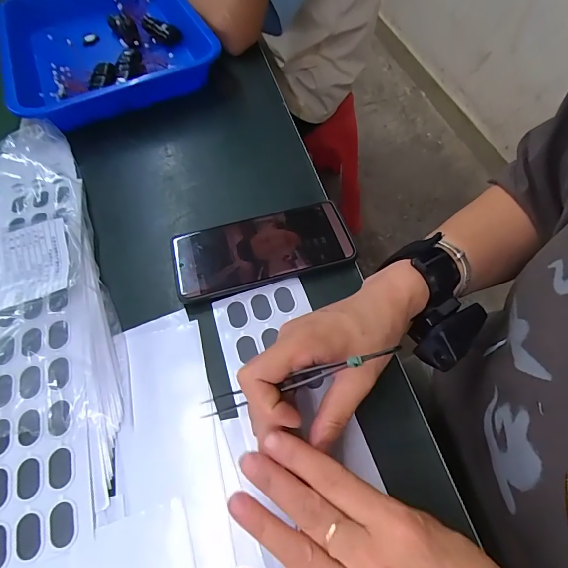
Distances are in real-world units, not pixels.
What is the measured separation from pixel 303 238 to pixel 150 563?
0.873ft

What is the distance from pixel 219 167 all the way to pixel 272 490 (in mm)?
346

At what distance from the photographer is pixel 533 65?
103.1 centimetres

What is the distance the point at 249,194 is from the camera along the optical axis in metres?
0.404

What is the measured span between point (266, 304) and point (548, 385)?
20.6cm

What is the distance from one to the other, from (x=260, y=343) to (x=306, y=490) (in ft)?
0.415

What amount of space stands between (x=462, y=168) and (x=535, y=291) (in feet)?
4.412

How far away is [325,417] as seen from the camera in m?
0.235

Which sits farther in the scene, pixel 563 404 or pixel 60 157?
pixel 60 157

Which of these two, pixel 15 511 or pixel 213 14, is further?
pixel 213 14

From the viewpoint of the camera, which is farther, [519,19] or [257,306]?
[519,19]

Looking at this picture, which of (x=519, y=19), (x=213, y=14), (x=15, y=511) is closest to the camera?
(x=15, y=511)

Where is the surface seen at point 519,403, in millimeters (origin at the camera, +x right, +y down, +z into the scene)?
(156, 79, 249)

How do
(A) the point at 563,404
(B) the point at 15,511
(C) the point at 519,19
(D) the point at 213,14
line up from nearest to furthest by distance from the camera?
(A) the point at 563,404
(B) the point at 15,511
(D) the point at 213,14
(C) the point at 519,19

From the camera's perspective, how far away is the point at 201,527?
0.804ft

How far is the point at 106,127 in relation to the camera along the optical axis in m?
0.481

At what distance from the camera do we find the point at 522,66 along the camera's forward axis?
1038 millimetres

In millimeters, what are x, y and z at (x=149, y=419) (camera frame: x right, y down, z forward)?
(-101, 102, 282)

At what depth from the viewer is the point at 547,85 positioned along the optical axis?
1076 mm

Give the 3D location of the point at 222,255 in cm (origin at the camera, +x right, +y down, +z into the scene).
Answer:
(-5.7, -2.6, 34.5)

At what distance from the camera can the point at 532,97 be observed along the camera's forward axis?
112.7cm

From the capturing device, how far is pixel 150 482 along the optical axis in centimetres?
26.0

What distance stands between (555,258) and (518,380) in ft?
0.272
